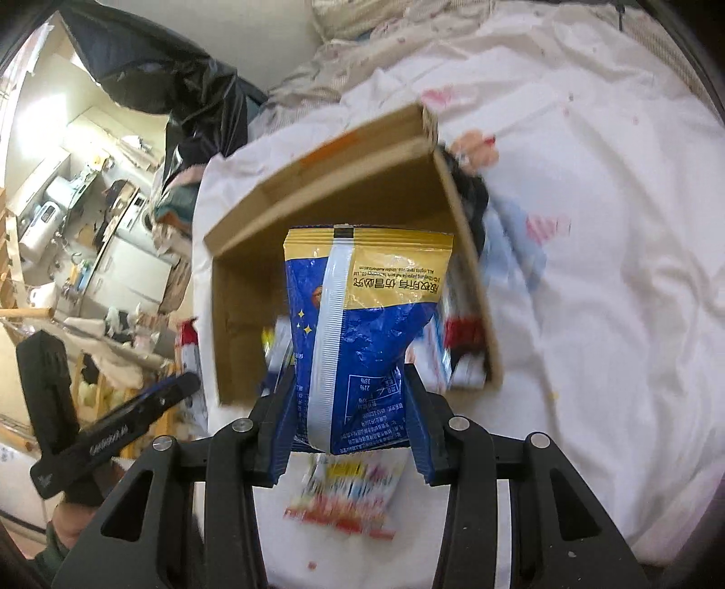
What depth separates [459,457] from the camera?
0.211 ft

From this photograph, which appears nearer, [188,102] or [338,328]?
[338,328]

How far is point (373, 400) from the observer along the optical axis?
107 millimetres

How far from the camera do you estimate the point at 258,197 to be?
428 mm

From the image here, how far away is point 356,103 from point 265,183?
41.8 cm

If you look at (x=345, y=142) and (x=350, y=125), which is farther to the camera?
(x=350, y=125)

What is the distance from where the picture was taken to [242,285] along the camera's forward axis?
0.356m

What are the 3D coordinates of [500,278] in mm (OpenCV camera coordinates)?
(151, -23, 255)

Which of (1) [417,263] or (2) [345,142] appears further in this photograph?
(2) [345,142]

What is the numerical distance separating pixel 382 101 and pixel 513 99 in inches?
13.22

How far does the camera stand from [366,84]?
0.613m

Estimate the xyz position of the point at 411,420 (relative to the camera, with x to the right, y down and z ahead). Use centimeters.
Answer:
(2.1, 4.2, 9.2)

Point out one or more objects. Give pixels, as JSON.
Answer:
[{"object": "blurred colourful packet", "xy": [349, 494]}]

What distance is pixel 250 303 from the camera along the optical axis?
36.2 cm

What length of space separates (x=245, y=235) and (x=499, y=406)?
12.17 inches

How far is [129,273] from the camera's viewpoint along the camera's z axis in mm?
1986

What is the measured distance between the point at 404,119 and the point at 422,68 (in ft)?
1.311

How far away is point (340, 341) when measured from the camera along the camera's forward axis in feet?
0.343
